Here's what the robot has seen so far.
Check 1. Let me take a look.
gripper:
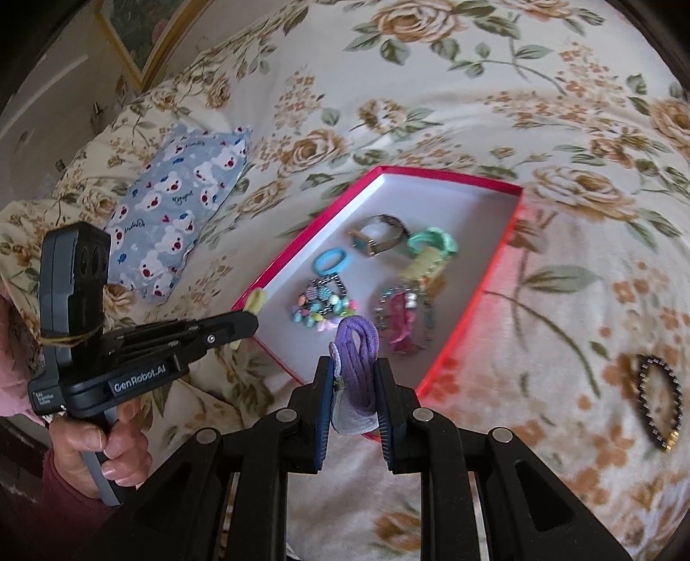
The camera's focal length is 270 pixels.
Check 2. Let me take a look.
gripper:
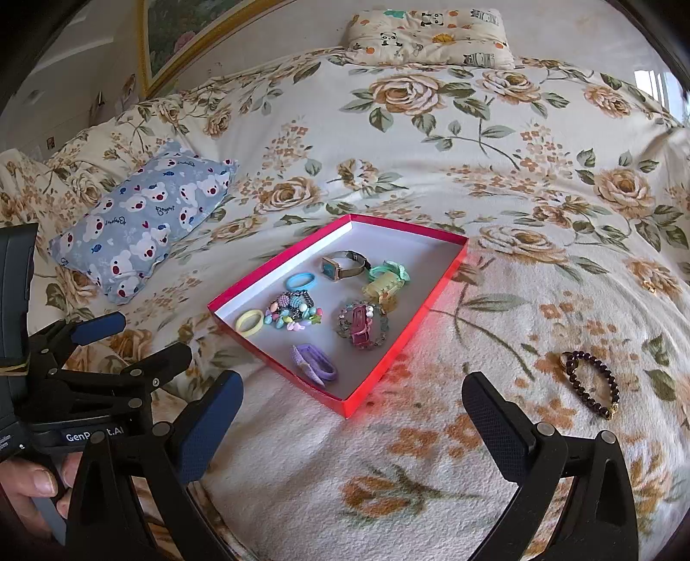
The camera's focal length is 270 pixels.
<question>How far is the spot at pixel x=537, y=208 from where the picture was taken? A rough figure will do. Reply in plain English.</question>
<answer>About 16 inches.</answer>
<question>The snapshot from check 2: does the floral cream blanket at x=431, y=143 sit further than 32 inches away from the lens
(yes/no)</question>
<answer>no</answer>
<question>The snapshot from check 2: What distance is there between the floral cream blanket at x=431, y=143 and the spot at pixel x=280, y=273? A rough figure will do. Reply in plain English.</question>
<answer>About 18 inches apart.</answer>
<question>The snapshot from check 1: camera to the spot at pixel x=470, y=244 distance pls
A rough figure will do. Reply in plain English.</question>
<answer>Estimated at 10 inches.</answer>
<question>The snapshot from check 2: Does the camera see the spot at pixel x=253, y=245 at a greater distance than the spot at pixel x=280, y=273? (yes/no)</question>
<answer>yes</answer>
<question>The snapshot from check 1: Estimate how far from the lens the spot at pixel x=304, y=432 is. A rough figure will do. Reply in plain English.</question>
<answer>Looks like 3 inches.</answer>
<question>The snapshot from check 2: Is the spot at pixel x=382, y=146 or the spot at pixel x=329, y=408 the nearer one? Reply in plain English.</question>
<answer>The spot at pixel x=329, y=408 is in front.</answer>
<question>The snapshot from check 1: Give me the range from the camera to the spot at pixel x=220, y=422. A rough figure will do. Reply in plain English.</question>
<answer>About 9 inches.</answer>
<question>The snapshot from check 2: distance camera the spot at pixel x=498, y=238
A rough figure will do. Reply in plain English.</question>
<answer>The spot at pixel x=498, y=238 sits about 14 inches away.</answer>
